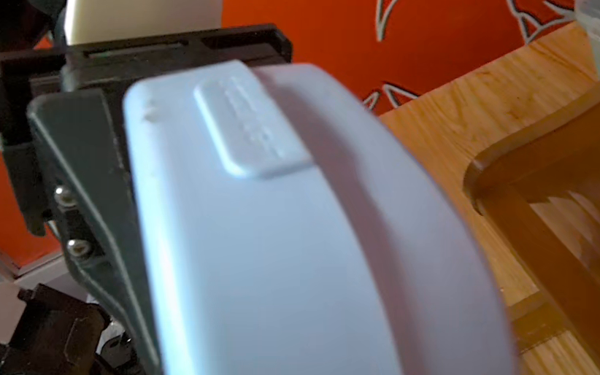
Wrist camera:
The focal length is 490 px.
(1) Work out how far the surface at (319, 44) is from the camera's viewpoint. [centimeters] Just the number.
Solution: 62.6
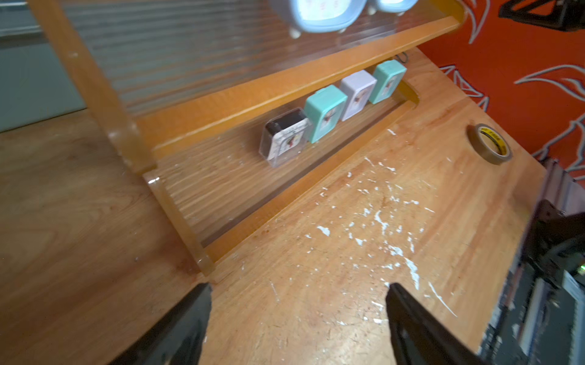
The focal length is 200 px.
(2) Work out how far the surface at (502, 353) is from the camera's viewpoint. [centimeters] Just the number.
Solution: 27.3
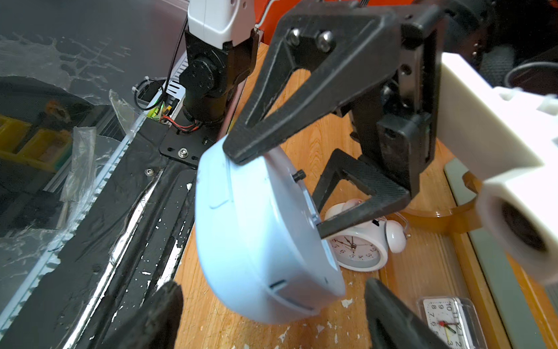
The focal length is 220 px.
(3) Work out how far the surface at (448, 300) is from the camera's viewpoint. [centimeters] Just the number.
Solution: 30.1
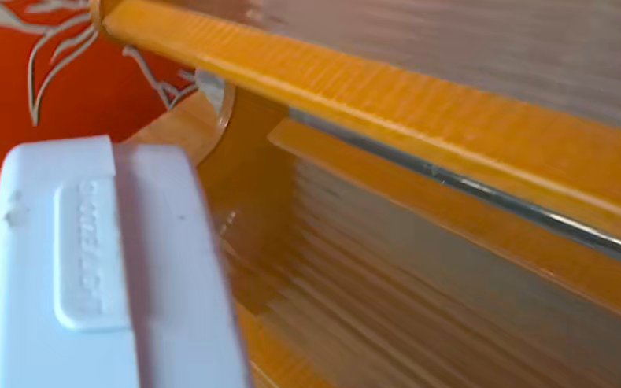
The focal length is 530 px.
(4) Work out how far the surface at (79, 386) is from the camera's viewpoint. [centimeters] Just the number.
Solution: 6.3
